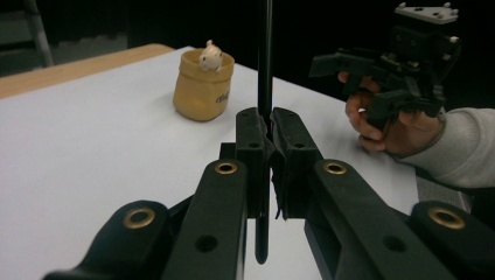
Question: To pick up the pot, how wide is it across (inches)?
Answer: 2.7 in

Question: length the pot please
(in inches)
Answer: 4.1 in

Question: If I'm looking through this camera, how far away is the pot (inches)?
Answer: 12.9 in

